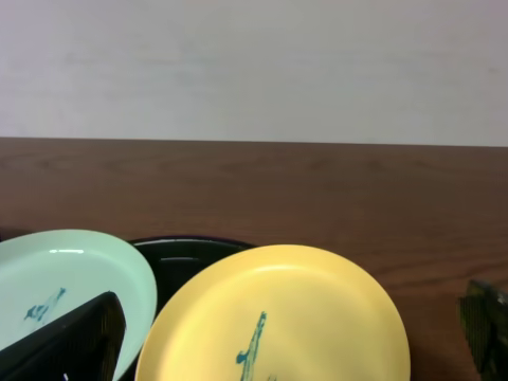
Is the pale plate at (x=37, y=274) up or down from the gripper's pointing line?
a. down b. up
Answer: a.
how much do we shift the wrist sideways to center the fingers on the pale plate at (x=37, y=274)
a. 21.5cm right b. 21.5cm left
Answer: b.
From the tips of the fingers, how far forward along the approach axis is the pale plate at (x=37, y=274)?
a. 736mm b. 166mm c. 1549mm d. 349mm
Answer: b.
